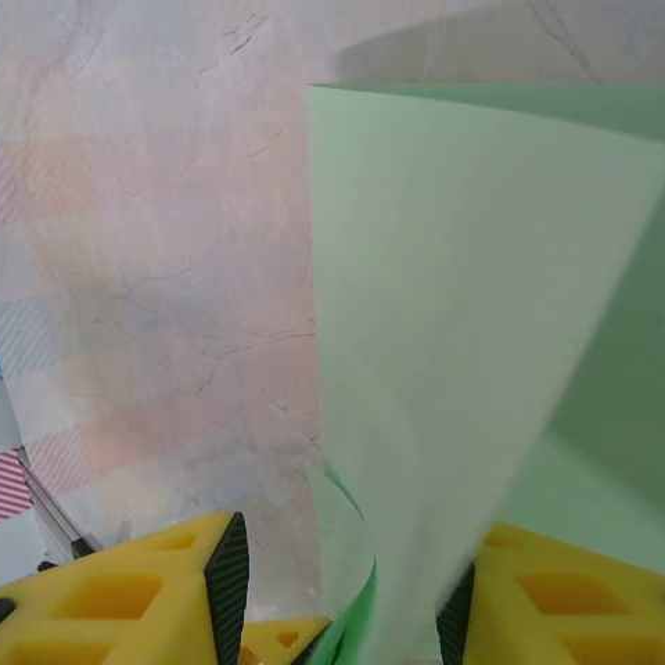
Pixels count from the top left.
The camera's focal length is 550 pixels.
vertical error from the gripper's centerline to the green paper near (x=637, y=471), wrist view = 0.3 in up
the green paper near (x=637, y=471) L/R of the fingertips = right
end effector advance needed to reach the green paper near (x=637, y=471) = 0.4 in
